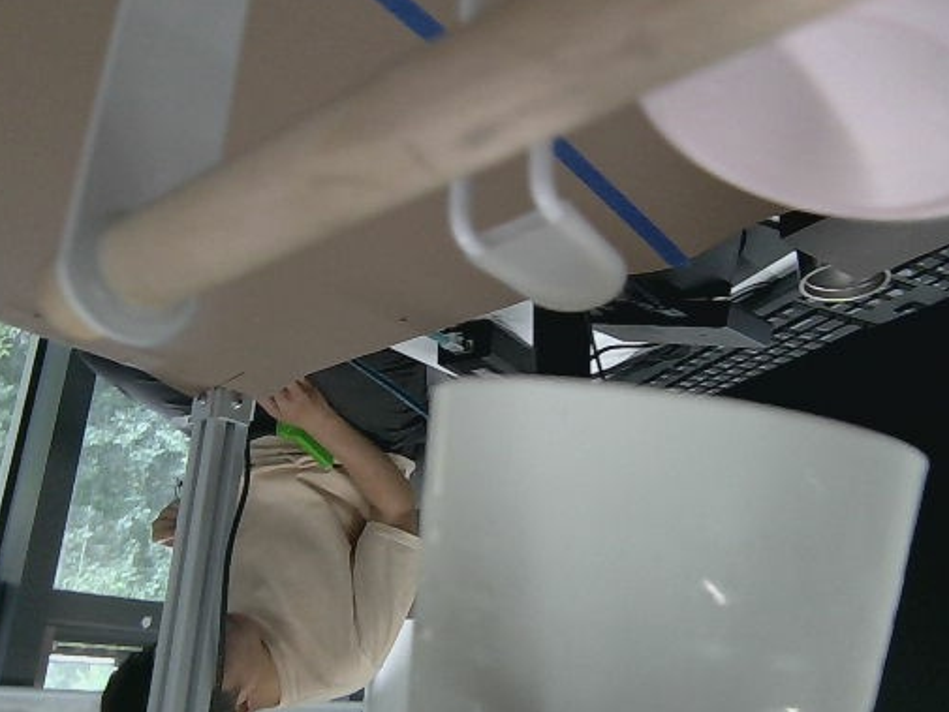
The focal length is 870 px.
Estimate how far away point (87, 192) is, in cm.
12.1
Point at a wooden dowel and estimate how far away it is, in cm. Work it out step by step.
Pixel: (630, 19)
Edge pixels: (488, 14), (544, 137)
Size in pixels = √((544 − 488)² + (137 − 14)²) = 135 px
True size ≈ 1.2 cm
Distance = focal length × true size ÷ size in pixels = 870 × 1.2 ÷ 135 = 7.7 cm
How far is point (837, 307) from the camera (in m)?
0.685
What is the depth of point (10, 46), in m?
0.321
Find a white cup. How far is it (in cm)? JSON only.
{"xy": [658, 596], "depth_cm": 10.6}
